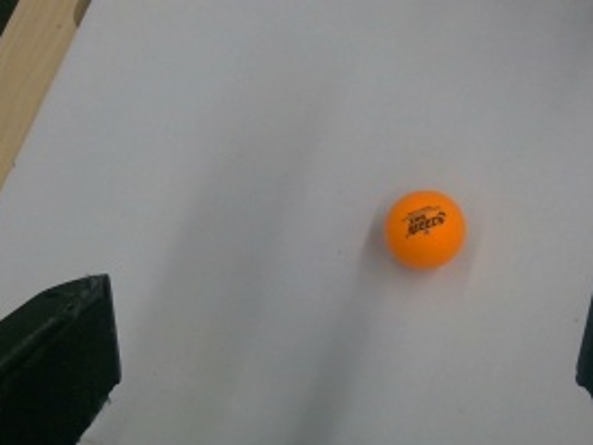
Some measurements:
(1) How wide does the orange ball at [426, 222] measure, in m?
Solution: 0.04 m
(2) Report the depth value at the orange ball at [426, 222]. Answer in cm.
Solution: 22 cm
